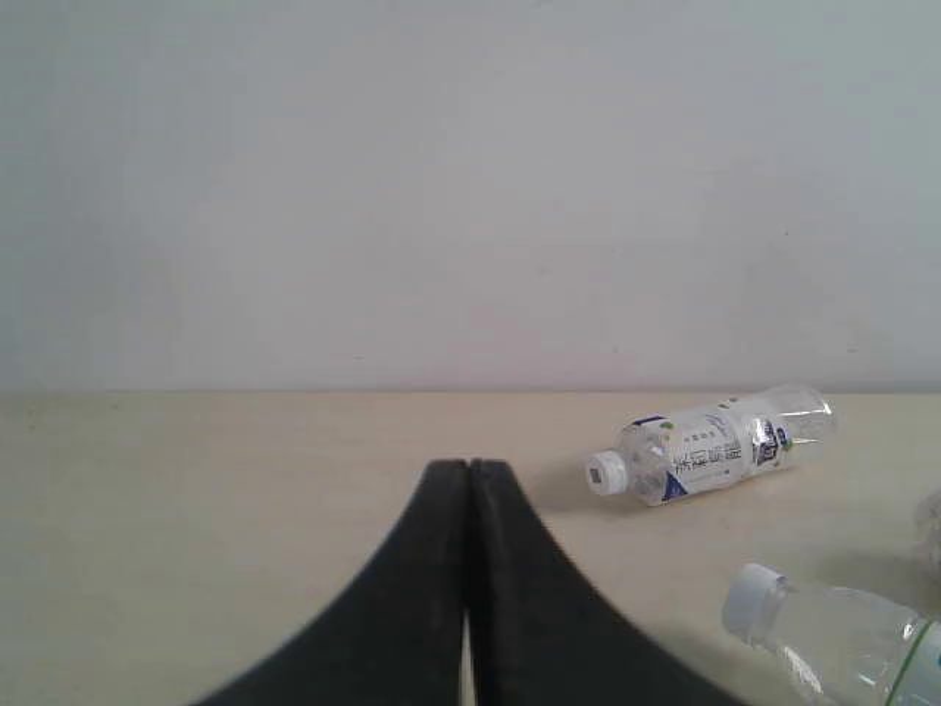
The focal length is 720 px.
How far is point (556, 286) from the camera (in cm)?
68.7
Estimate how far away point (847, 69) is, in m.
0.64
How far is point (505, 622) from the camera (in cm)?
7.2
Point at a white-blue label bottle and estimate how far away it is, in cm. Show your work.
Position in the image: (715, 443)
Edge pixels: (699, 407), (721, 486)
Size in the image = sqrt((721 - 699)^2 + (486 - 407)^2) = 82 px
Real size: about 5.9 cm
Depth = focal length * real size / size in the image = 720 * 5.9 / 82 = 51.8 cm
